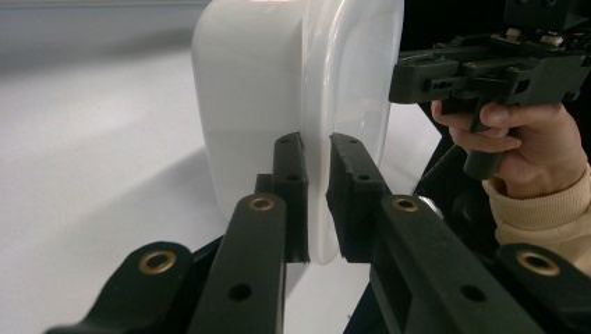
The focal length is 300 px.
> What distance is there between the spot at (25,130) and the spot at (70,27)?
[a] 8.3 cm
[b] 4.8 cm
[a] 8.3 cm
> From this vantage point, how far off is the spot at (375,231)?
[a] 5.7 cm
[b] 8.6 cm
[b] 8.6 cm
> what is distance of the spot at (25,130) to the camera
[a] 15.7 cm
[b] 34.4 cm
[a] 15.7 cm
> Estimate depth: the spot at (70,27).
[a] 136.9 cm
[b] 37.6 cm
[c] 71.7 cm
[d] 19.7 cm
[d] 19.7 cm
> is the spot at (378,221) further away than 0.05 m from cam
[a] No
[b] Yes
[b] Yes
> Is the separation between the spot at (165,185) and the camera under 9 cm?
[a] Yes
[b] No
[b] No
